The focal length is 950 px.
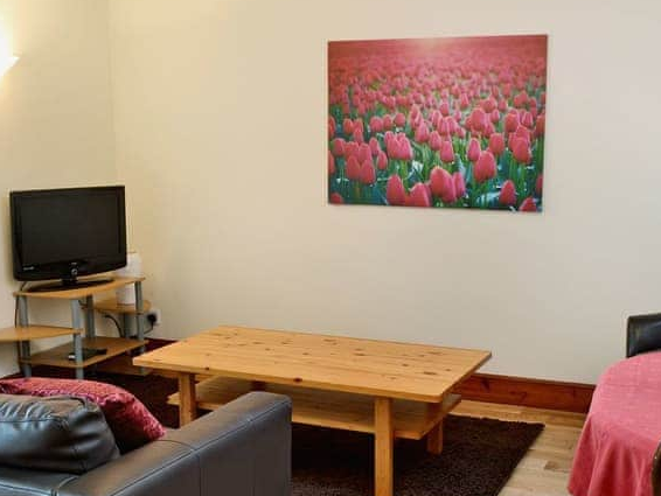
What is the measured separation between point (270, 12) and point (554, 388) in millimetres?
2658

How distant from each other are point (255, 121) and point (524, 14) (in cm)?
168

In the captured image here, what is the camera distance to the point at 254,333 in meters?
4.76

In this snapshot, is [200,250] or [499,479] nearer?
[499,479]

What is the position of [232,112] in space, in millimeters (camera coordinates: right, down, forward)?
(-586, -812, 5749)

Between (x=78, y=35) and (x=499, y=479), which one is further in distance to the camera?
(x=78, y=35)

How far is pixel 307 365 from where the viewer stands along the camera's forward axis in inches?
160

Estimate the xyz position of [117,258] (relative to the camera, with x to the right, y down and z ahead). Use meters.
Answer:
(-1.29, 0.06, 5.74)

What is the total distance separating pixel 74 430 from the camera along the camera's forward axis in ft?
7.34

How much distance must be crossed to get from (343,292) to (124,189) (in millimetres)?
1512

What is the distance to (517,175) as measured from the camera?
16.5 feet

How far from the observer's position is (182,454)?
2.40m

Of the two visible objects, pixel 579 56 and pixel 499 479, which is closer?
pixel 499 479

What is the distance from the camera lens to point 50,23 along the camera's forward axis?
5601 mm

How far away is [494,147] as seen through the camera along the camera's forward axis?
16.7ft

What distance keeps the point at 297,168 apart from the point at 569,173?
5.14ft

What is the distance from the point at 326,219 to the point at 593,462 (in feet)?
10.5

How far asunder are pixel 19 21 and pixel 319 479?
313 cm

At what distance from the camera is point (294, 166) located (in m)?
5.60

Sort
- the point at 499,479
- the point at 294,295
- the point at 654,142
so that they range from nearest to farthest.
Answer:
the point at 499,479, the point at 654,142, the point at 294,295

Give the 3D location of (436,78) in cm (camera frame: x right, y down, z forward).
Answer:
(57, -91, 516)

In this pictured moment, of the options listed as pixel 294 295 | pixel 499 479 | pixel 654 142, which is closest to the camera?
pixel 499 479

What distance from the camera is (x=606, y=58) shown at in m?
4.83
